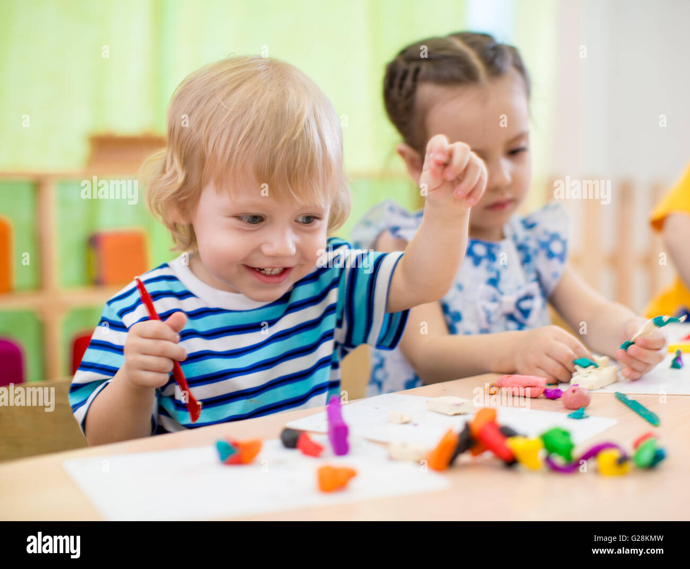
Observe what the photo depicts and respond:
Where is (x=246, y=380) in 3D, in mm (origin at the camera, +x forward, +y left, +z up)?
(805, 116, -112)

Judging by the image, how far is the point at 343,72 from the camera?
2.56m

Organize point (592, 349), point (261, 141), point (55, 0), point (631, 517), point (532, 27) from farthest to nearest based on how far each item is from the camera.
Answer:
point (532, 27)
point (55, 0)
point (592, 349)
point (261, 141)
point (631, 517)

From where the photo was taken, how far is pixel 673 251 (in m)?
1.43

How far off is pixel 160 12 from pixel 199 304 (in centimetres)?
170

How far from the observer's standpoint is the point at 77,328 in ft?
7.36

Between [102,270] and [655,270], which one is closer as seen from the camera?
[102,270]

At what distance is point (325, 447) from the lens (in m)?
0.49

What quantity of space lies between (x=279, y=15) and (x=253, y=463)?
2206mm

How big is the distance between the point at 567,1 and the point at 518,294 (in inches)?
94.0

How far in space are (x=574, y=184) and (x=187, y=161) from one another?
269 centimetres

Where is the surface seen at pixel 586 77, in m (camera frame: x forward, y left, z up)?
(3.10, -1.10, 0.94)

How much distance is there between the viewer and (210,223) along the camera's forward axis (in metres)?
0.77

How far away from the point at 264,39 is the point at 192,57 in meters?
0.27

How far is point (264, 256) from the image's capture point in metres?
0.75

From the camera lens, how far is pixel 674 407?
0.62m

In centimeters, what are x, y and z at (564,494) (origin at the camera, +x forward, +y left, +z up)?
(40, -13, -12)

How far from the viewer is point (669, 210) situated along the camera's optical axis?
4.75 feet

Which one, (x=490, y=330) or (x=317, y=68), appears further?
(x=317, y=68)

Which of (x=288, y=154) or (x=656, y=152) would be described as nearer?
(x=288, y=154)

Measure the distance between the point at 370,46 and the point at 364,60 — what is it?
0.06 metres

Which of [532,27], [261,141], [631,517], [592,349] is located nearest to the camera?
[631,517]

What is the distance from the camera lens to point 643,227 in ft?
10.6
